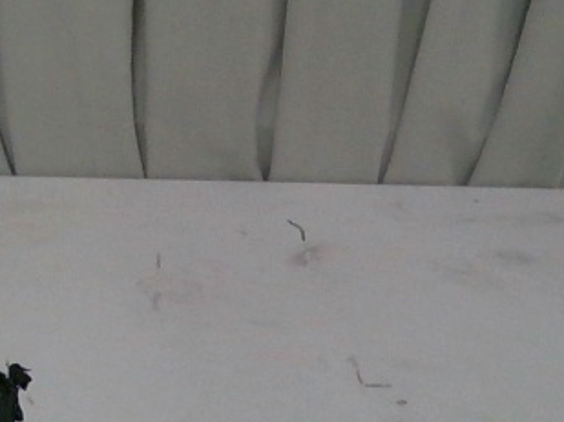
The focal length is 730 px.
The estimated depth of the spot at pixel (232, 165) from the camera is 68.5 centimeters.
The depth at the spot at pixel (97, 265) is 56.3 centimeters.
The distance between the lens and the spot at pixel (451, 397) is 46.6 centimeters.
